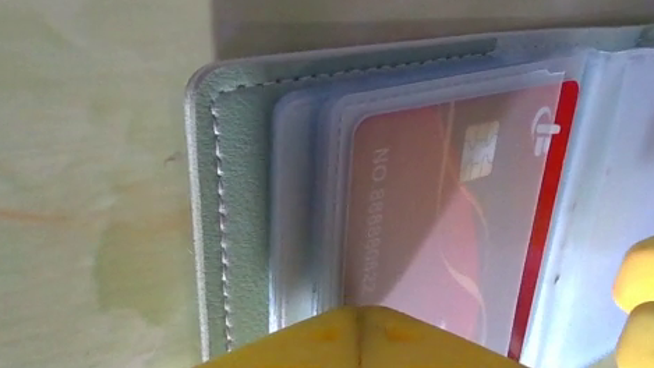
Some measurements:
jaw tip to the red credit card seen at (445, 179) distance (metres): 0.026
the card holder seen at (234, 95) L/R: left
